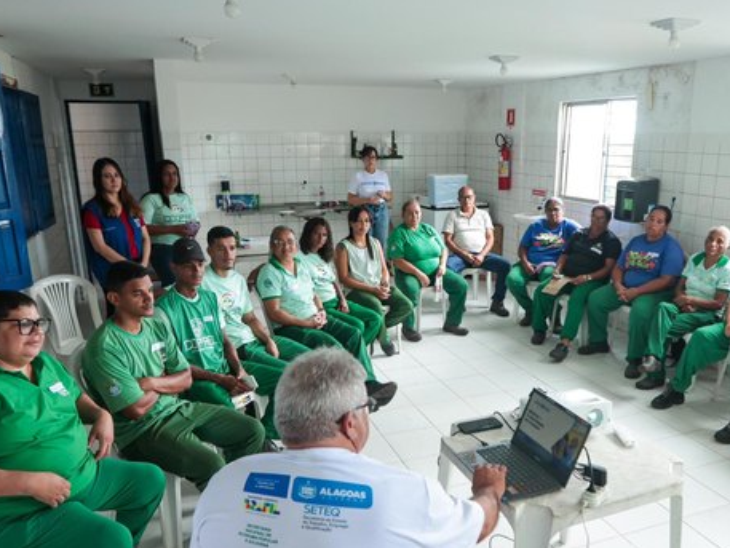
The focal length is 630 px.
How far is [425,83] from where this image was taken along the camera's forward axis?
723 centimetres

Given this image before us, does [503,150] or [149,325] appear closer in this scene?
[149,325]

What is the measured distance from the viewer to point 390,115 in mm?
7745

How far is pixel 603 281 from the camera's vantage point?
4810 mm

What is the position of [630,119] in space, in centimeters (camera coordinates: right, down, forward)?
(238, -138, 551)

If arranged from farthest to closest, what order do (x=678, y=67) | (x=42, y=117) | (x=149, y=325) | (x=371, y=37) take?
(x=42, y=117)
(x=678, y=67)
(x=371, y=37)
(x=149, y=325)

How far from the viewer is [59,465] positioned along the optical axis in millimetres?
2060

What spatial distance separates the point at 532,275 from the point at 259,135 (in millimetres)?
3619

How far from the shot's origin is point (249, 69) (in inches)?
237

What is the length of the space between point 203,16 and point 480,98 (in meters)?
4.89

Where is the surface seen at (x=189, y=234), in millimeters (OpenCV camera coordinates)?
(-1338, -298, 5098)

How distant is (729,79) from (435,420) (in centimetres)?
316

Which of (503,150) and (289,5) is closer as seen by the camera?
(289,5)

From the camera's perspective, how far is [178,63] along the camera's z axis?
6052 mm

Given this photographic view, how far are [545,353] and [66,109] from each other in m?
6.70

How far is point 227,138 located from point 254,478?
6.34m

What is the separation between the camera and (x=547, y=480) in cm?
178

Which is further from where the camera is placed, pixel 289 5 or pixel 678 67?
pixel 678 67

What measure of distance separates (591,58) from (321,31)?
84.9 inches

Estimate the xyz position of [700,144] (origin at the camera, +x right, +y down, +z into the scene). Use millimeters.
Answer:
(2511, -966, 4541)

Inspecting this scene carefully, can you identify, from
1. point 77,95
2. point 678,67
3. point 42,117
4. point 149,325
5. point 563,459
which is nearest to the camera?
point 563,459

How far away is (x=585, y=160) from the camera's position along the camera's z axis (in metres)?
6.18

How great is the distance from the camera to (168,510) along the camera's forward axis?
257cm
